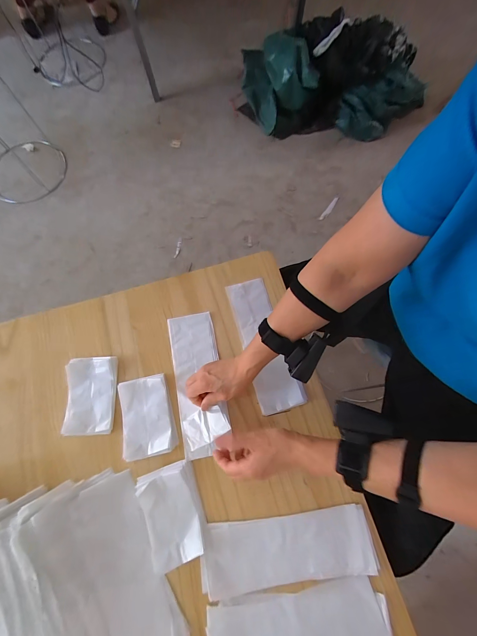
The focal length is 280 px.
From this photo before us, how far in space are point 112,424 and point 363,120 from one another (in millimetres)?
1391

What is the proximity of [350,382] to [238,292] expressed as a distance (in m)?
0.58

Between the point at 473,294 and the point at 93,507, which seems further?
the point at 93,507

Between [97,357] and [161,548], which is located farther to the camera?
[97,357]

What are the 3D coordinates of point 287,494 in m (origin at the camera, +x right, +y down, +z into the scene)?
(0.079, 0.285, 0.444)

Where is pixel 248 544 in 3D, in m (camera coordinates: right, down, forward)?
(0.014, 0.345, 0.418)

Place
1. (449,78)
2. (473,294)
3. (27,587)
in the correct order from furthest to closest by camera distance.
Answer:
(449,78), (27,587), (473,294)

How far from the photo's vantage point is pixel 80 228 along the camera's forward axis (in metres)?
1.11

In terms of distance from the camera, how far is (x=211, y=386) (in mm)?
429

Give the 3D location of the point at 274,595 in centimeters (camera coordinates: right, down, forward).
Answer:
(5.3, 41.0, 40.3)

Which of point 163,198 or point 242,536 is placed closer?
point 242,536

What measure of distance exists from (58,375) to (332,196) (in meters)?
1.15

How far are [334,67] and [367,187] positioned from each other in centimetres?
45.8

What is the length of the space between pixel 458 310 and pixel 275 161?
1.08 metres

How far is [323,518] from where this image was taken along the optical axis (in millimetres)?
429

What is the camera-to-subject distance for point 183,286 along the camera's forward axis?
1.800 feet

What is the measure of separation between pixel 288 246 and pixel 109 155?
2.830 feet

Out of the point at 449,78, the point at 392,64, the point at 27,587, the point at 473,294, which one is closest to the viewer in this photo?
the point at 473,294

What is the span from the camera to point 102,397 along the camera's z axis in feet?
1.59

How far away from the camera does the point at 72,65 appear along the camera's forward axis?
1360mm

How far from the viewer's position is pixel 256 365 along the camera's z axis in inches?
16.18

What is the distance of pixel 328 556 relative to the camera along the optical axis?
41.4 cm

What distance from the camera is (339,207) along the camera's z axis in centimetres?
111.6
